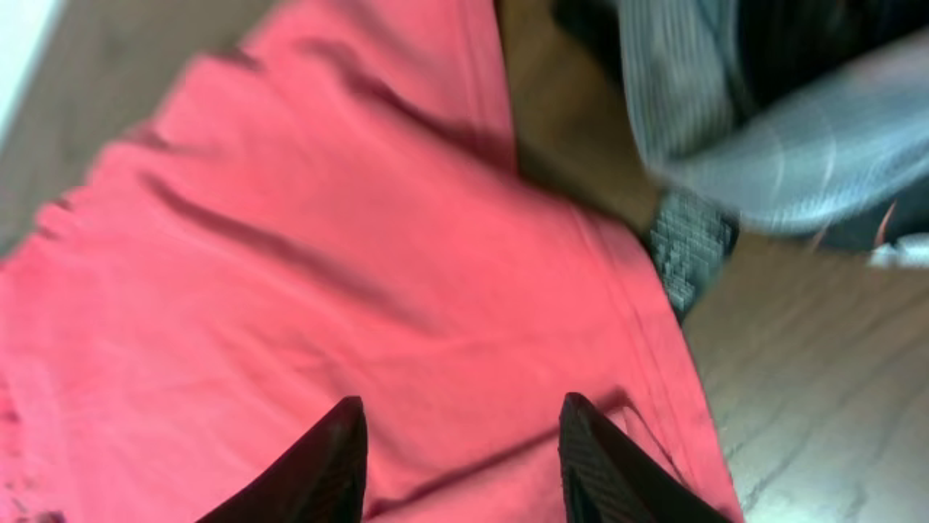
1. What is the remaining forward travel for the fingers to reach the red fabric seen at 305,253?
161 millimeters
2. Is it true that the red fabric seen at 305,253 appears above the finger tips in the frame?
yes
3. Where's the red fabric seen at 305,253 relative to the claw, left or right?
left
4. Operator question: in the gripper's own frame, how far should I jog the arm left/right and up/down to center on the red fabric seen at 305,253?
85 millimeters left, 32 millimeters down
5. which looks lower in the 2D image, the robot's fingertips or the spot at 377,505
the spot at 377,505
